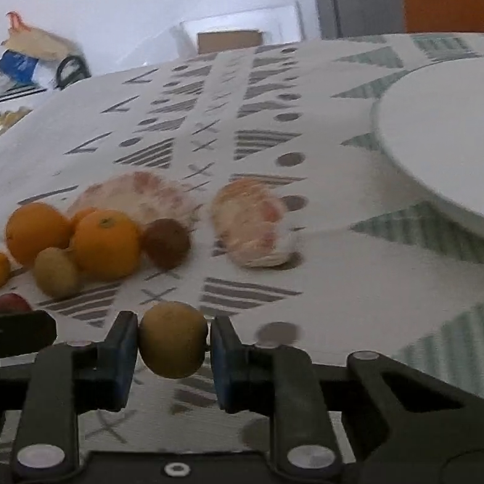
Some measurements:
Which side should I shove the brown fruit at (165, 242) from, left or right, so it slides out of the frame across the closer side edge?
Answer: right
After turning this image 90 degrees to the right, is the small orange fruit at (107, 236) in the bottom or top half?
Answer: top
